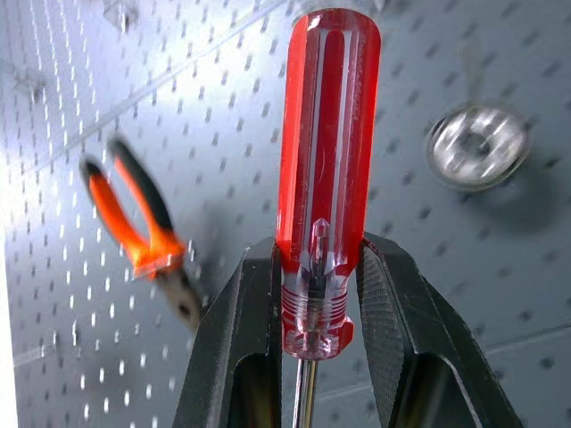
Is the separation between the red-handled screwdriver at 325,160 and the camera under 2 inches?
No

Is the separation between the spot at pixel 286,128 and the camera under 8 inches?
Yes

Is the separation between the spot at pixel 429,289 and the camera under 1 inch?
No

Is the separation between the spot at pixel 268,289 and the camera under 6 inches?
Yes

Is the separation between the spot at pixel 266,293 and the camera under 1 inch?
No

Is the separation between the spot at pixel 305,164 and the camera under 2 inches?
No

